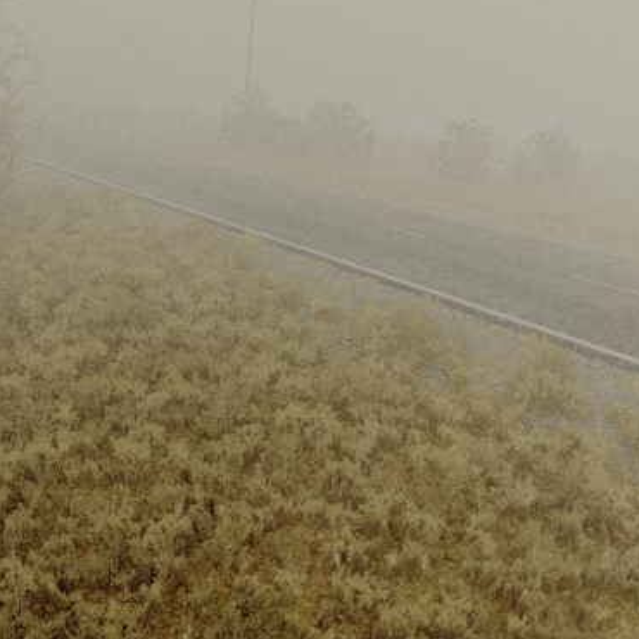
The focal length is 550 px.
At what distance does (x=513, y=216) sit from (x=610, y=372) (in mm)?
12825

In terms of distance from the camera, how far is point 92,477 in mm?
6696

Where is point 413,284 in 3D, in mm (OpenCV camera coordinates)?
(2159, -837, 13731)

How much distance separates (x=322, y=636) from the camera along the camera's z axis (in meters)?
5.23

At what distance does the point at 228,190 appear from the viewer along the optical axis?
21993 millimetres

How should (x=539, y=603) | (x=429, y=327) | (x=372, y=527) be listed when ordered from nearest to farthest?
(x=539, y=603) < (x=372, y=527) < (x=429, y=327)

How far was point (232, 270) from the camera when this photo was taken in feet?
42.9

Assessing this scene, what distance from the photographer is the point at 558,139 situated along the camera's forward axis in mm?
27383

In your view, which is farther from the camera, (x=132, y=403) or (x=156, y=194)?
(x=156, y=194)

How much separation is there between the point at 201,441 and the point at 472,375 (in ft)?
15.7

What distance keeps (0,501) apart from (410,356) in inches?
278

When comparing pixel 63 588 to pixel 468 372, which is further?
pixel 468 372

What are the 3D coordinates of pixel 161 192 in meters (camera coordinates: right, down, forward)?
(-6.30, -5.00, 21.26)

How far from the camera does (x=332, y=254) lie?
1542 cm

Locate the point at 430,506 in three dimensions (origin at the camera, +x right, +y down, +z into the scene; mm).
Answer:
(1286, 2246, 6786)

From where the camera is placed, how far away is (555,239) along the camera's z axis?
1947cm

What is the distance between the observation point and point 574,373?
1028 cm

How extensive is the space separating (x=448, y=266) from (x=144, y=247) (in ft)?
26.6

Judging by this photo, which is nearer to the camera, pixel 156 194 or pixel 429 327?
pixel 429 327

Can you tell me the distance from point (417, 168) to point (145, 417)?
25829 mm

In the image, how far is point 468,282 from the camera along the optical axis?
550 inches

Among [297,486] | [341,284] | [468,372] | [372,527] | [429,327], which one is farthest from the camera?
[341,284]
